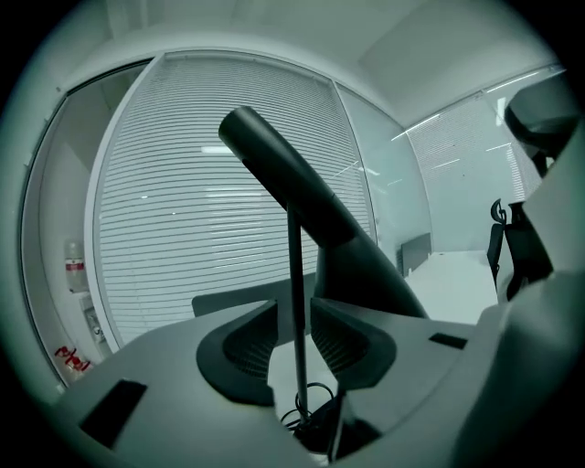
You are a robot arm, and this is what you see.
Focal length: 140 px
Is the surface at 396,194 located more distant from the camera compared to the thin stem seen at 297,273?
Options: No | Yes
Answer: Yes
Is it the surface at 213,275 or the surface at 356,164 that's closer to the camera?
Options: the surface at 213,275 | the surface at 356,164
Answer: the surface at 213,275
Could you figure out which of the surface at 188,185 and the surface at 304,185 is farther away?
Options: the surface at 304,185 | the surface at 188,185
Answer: the surface at 188,185
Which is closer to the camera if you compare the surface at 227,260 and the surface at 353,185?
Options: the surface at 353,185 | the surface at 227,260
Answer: the surface at 227,260
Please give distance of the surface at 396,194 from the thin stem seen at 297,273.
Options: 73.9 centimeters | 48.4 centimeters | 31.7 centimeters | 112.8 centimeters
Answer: 112.8 centimeters
